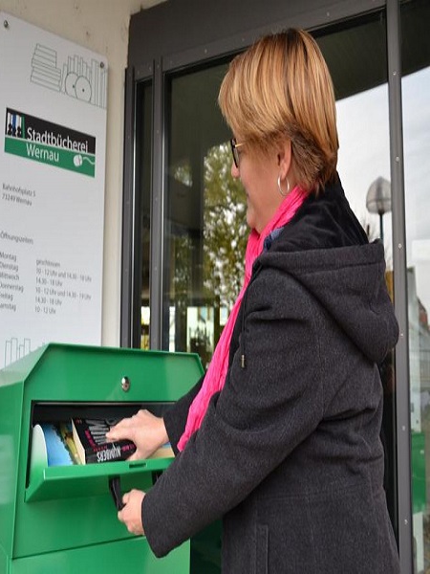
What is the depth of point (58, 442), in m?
1.659
